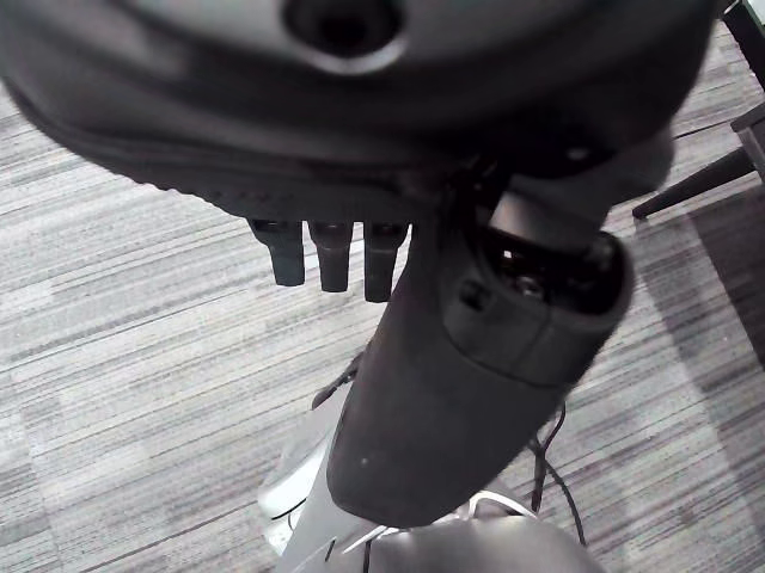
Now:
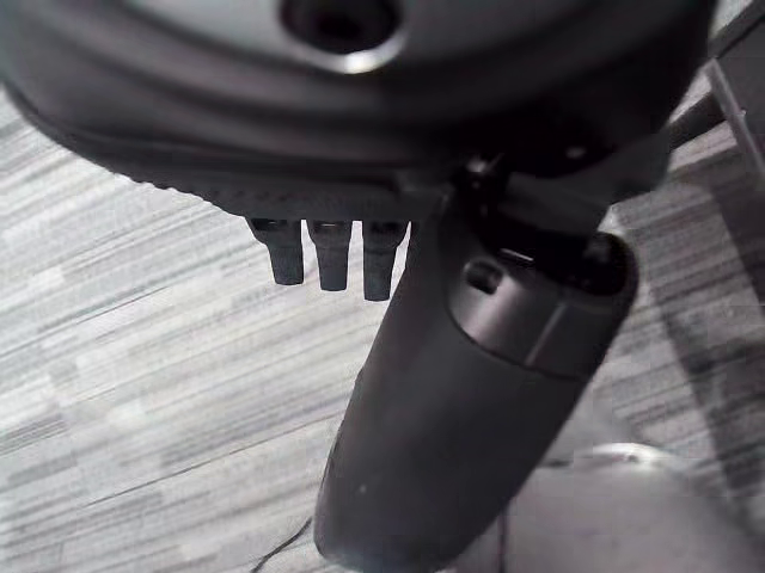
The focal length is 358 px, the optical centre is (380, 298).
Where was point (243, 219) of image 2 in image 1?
moved
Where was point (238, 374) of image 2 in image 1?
moved
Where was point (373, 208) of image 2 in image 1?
on the gripper
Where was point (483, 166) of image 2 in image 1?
on the gripper
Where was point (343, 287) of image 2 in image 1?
on the gripper
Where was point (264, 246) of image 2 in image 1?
moved
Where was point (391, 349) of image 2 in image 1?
on the gripper
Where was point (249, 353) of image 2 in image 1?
moved
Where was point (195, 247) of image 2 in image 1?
moved
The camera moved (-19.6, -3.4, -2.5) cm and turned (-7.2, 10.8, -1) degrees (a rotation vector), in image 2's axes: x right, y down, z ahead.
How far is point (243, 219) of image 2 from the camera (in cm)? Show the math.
Match in image 1: it moved, so can't triangulate
Depth by eye ~ 6.6 cm
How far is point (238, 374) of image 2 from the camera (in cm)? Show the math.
Match in image 1: it moved, so can't triangulate
Depth by eye ~ 7.4 cm
